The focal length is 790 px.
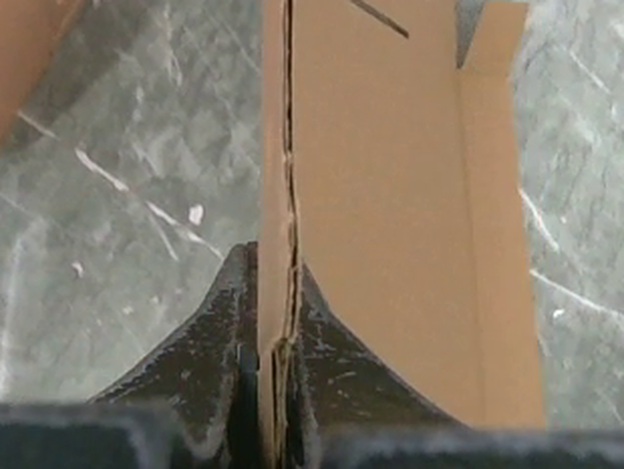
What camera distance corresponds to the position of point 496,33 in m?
0.398

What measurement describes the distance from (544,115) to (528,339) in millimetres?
115

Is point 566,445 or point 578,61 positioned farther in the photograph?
point 578,61

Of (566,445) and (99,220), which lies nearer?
(566,445)

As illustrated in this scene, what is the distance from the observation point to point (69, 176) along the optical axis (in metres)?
0.359

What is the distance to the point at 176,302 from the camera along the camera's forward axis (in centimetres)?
35.2

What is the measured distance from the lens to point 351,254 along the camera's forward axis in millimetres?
348

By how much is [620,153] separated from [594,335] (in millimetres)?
96

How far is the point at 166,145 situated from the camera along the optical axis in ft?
1.214

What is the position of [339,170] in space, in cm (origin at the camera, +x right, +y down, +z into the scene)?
(1.2, -2.9, 35.4)

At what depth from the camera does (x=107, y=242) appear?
0.354 meters

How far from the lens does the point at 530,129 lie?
0.402m

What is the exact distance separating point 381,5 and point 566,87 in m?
0.108

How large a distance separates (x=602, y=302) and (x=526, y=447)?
1.200 feet

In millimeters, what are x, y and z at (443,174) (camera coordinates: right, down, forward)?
(64, -30, 390)

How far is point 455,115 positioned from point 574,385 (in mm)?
140

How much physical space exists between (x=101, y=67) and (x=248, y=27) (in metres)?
0.077

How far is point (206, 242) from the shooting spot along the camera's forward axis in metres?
0.362

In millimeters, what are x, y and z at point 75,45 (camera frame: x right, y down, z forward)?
(-116, -93, 376)

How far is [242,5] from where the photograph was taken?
1.302 feet

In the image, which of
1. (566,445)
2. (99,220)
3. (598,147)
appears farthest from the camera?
(598,147)

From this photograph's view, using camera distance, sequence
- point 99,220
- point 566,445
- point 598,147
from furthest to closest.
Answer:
point 598,147 → point 99,220 → point 566,445
